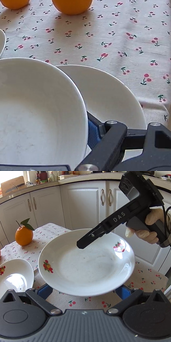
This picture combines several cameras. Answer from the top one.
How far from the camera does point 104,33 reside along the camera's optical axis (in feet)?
1.05

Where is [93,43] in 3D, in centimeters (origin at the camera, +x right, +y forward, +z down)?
(1.4, 30.8, -6.5)

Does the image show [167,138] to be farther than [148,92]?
No

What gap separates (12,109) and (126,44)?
19.9 centimetres

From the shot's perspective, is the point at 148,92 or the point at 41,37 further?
the point at 41,37

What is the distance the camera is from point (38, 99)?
0.16 meters

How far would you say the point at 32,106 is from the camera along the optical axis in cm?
16.0

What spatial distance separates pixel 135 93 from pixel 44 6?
0.991 feet

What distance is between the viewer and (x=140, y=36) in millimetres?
301

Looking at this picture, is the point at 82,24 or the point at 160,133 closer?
the point at 160,133

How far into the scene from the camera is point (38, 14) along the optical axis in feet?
1.31

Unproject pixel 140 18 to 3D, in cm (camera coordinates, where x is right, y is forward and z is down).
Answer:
(10.4, 33.3, -11.6)

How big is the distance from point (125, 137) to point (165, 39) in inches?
9.47

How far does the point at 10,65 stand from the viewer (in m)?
0.17

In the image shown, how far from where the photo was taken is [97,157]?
0.07 meters

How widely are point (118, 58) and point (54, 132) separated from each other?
16.6cm

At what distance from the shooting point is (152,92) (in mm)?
233

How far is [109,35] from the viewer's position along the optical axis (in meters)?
0.31

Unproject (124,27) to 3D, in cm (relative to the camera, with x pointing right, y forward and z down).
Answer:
(6.7, 31.5, -9.3)

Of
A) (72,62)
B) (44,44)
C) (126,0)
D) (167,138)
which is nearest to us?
(167,138)

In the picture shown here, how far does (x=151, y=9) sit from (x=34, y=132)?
0.31 meters

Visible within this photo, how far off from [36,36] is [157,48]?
212 millimetres

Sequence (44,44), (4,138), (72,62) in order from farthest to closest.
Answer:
(44,44)
(72,62)
(4,138)
